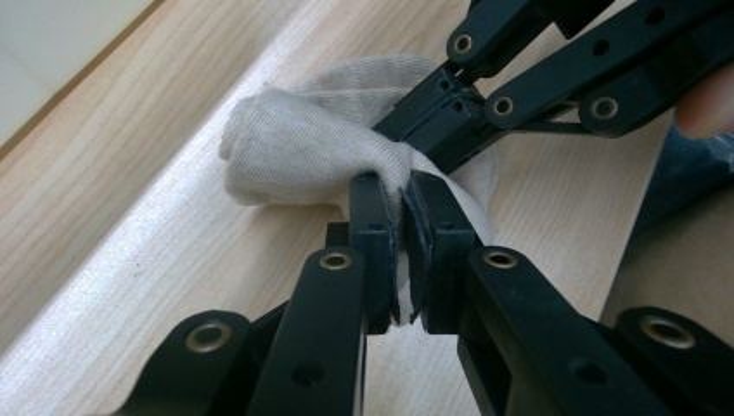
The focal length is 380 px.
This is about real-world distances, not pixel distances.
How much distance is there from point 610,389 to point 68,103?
17.3 cm

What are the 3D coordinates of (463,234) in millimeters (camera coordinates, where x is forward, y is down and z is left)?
(69, 5, -18)

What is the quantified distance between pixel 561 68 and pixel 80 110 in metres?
0.156

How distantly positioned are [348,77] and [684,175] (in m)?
0.241

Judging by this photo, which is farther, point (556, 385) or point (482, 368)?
point (482, 368)

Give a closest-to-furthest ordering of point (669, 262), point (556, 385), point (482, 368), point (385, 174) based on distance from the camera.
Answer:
point (556, 385), point (482, 368), point (385, 174), point (669, 262)

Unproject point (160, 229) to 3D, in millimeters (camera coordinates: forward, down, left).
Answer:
(129, 7, 71)

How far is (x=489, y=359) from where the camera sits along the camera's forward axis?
65mm

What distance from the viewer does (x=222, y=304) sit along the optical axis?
127 mm

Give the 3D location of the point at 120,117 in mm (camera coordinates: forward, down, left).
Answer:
(136, -33, 90)

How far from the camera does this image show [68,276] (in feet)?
0.397

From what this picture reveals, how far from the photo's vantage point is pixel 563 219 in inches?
6.13

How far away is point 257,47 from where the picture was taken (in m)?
0.152

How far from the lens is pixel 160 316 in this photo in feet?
0.402

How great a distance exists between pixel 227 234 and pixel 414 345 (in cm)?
7.7

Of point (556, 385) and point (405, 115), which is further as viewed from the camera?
point (405, 115)

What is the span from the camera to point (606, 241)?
0.513 feet

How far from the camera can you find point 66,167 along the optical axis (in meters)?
0.129

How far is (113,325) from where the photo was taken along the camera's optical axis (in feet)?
0.393

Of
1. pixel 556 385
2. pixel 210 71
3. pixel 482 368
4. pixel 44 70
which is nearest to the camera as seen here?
pixel 556 385

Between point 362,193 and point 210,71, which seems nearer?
point 362,193

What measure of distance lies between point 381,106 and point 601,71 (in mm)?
55

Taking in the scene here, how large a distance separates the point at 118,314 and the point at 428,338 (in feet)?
0.342
